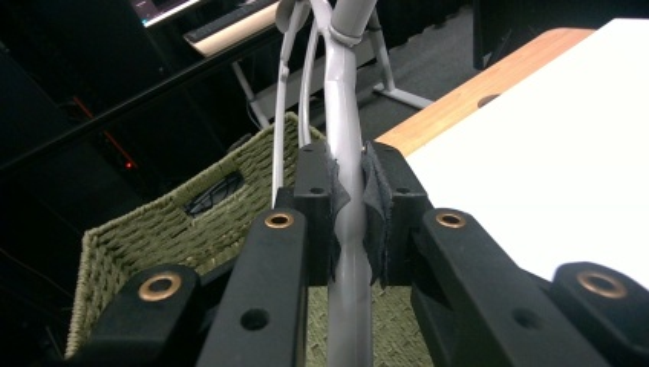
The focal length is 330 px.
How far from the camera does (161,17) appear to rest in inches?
50.95

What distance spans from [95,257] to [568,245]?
438 mm

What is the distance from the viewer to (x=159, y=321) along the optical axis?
5.3cm

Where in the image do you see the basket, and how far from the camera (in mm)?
(153,237), 364 mm

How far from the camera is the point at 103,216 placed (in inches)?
50.00

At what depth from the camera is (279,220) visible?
0.08 m

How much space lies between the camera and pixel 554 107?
42.8 cm

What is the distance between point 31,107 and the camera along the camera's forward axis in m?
1.02

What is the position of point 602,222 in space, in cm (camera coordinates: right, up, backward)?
(24.9, -3.5, -29.5)

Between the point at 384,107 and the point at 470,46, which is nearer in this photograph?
the point at 384,107

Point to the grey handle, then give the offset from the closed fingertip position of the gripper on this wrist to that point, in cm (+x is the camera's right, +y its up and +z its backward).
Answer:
[342, 92], offset (-0.3, 3.7, -1.4)

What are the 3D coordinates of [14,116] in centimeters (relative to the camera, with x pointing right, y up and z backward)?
(-94.9, 20.5, -100.9)

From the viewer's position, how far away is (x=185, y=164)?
5.340 ft

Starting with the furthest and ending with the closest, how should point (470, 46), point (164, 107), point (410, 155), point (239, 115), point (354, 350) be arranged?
1. point (470, 46)
2. point (239, 115)
3. point (164, 107)
4. point (410, 155)
5. point (354, 350)

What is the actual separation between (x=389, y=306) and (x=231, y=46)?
0.88 metres

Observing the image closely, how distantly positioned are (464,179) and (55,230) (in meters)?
1.42

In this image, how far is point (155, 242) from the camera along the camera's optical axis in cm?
36.7

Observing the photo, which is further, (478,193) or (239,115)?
(239,115)
